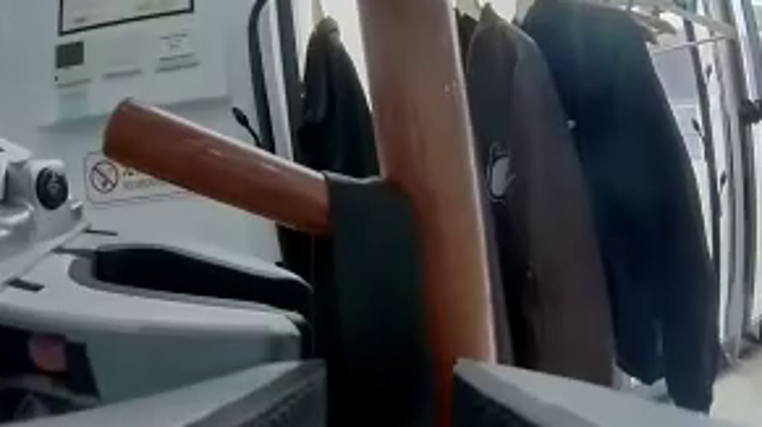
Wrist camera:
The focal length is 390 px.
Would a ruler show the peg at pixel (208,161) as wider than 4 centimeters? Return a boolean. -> false
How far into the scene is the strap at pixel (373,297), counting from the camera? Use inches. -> 4.2 inches
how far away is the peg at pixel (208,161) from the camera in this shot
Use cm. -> 9.5 centimeters
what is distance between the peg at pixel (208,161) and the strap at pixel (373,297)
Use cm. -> 5.8 centimeters
